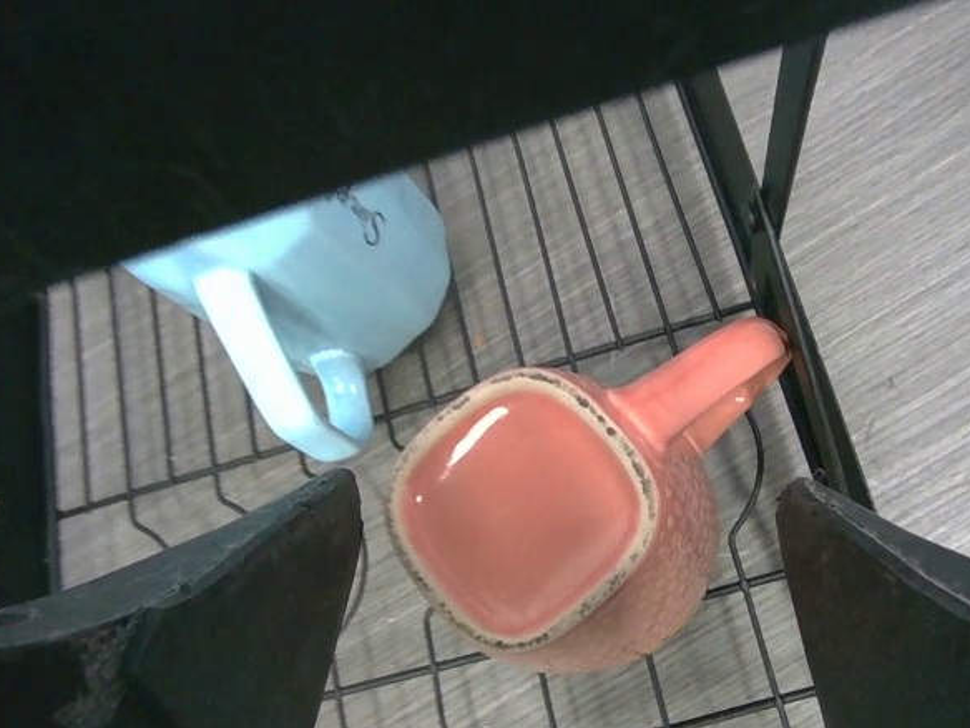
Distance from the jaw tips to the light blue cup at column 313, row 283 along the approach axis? 7.4 cm
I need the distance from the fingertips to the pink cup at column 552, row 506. 1.4 cm
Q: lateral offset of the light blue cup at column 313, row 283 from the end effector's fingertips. Left by 7.2 cm
